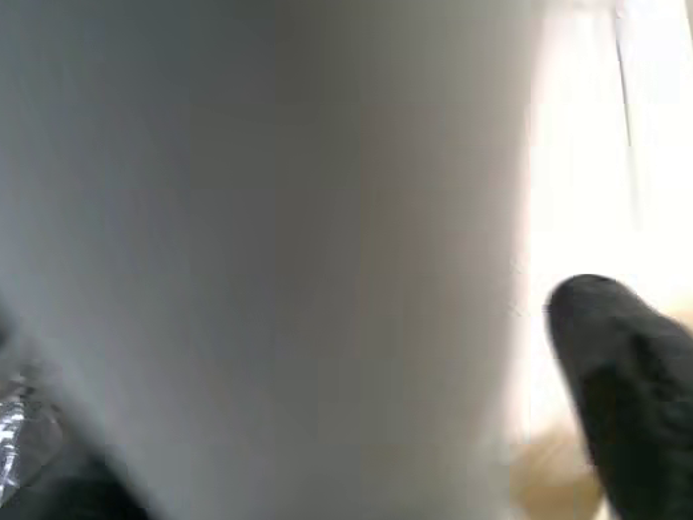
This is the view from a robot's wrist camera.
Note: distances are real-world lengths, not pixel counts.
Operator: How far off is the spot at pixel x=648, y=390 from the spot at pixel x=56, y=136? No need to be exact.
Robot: Roughly 5 in in a straight line.
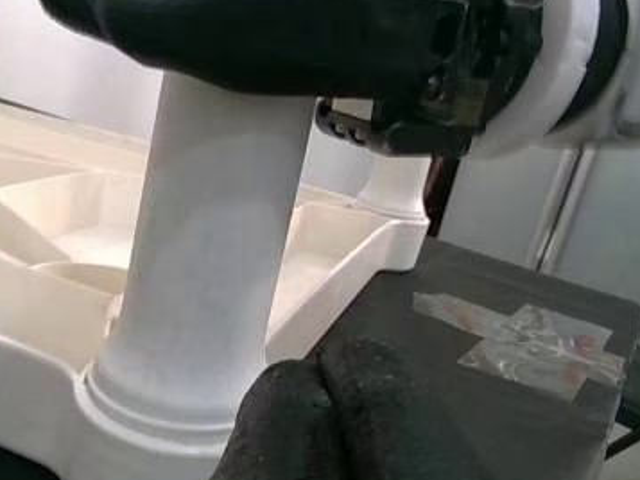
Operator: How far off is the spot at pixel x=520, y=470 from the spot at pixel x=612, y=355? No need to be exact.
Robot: Roughly 8 in in a straight line.
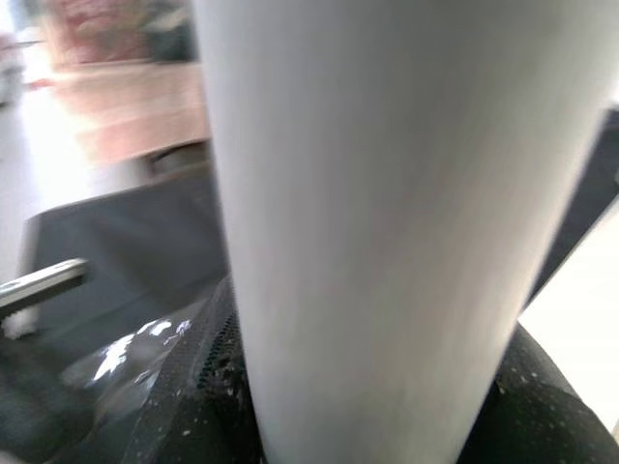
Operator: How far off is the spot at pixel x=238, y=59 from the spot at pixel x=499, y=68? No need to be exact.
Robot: Roughly 1 in in a straight line.
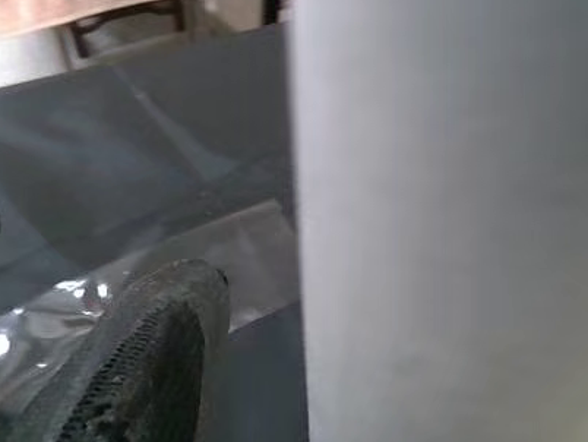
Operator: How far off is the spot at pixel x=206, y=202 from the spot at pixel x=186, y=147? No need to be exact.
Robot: Roughly 2 in in a straight line.
